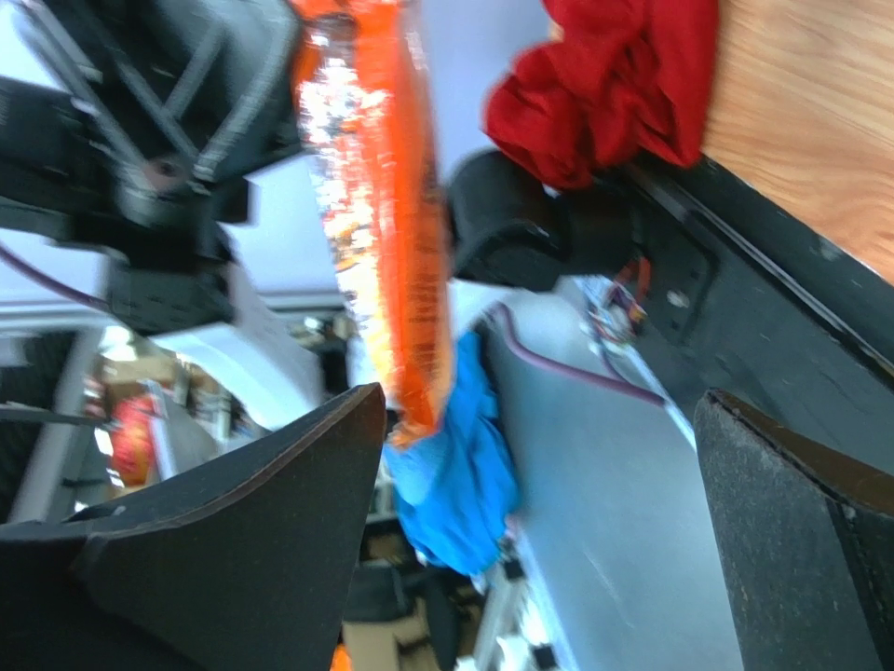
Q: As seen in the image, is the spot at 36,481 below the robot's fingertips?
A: Yes
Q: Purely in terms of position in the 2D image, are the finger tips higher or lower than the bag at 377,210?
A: Lower
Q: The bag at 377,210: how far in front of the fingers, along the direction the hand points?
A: About 4.0 cm
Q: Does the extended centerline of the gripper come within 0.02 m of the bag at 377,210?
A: No
